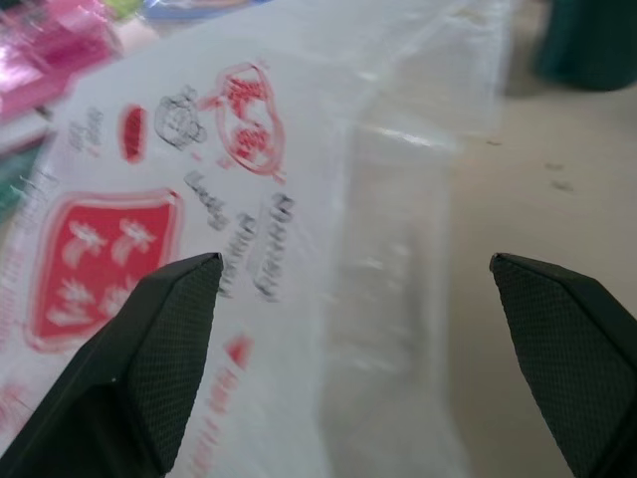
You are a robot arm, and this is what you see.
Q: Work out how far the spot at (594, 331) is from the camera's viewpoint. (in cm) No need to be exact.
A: ~7 cm
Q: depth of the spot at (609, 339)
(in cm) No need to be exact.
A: ~6 cm
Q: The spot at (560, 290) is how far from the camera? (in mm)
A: ~75 mm
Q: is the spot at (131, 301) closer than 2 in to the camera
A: No
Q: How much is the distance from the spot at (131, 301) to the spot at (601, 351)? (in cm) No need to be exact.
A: ~8 cm
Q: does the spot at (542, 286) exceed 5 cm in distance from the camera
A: Yes
